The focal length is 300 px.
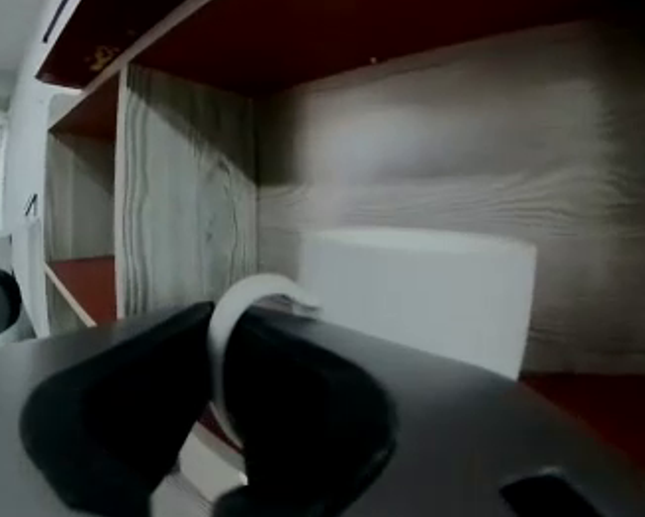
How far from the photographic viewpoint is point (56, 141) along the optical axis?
0.977 ft

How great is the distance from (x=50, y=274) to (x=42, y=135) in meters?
1.11

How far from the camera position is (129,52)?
0.13 metres

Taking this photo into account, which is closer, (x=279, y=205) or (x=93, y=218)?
(x=279, y=205)

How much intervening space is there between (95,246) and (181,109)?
0.34 meters

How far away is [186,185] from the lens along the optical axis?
0.20 metres

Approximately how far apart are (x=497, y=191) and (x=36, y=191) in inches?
62.42

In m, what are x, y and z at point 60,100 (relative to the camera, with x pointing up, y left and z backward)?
(0.217, 0.384, -0.285)

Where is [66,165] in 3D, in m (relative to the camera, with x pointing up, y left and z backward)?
(0.117, 0.375, -0.321)

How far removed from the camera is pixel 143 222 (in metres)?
0.17

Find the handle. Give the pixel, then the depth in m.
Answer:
(226, 317), 0.102 m

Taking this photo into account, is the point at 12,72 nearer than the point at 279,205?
No

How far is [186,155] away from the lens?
193 mm

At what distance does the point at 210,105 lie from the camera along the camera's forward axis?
204 millimetres

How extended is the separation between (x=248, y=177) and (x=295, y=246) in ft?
0.24

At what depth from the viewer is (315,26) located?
0.428ft

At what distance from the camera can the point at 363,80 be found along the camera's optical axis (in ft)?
0.65

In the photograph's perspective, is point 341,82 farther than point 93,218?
No
